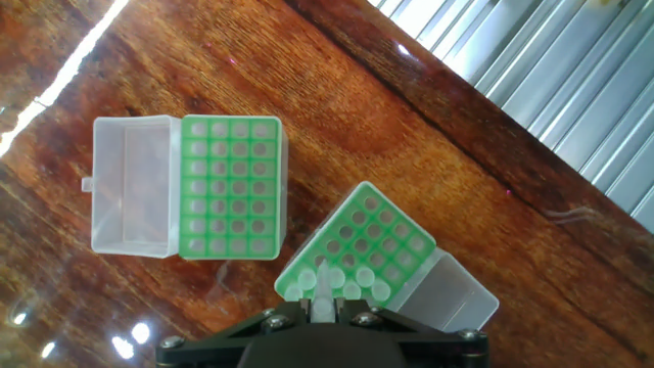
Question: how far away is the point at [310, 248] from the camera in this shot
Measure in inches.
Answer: 15.9 in

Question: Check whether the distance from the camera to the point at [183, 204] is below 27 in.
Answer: Yes

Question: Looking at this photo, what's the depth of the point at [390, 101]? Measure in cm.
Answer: 53.5 cm

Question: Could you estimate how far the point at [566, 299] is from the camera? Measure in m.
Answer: 0.538 m

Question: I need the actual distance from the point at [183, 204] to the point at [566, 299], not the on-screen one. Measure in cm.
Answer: 44.0 cm

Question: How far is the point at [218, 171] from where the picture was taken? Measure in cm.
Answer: 40.1 cm

